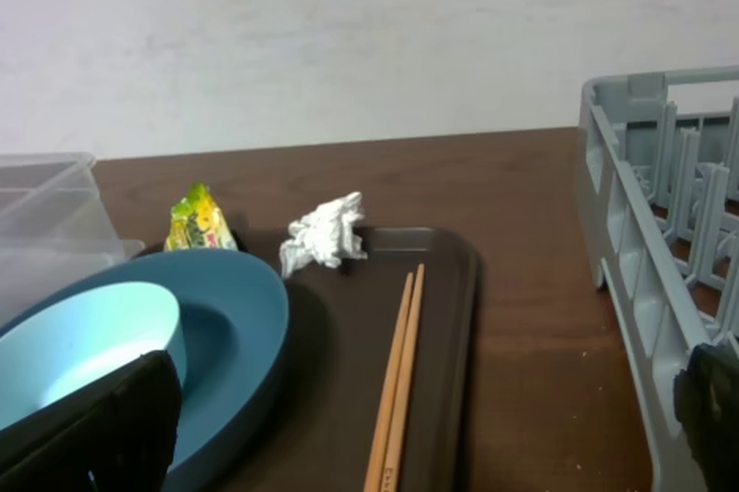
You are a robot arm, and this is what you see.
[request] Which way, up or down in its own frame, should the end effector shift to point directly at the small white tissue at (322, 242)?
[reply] For pointing at the small white tissue at (322, 242), the required vertical shift in gripper coordinates is down.
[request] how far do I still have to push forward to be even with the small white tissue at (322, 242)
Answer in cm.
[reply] Still 28.5 centimeters.
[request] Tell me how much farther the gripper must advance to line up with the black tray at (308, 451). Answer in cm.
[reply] 12.0 centimeters ahead.
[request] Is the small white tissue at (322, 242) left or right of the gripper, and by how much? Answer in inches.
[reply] It comes to 3.2 inches to the left.
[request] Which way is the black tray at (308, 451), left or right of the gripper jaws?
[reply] For the black tray at (308, 451), it's left.
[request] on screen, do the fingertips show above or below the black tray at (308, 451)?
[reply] The fingertips appear above the black tray at (308, 451) in the image.
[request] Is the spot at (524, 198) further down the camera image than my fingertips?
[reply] No.
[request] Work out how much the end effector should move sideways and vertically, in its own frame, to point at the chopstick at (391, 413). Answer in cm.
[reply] In the gripper's frame, pointing the fingers straight at the chopstick at (391, 413) calls for a shift of 1.7 centimeters to the left and 15.0 centimeters down.
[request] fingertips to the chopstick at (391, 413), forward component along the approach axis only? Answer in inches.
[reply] Roughly 5.4 inches ahead of the tips.
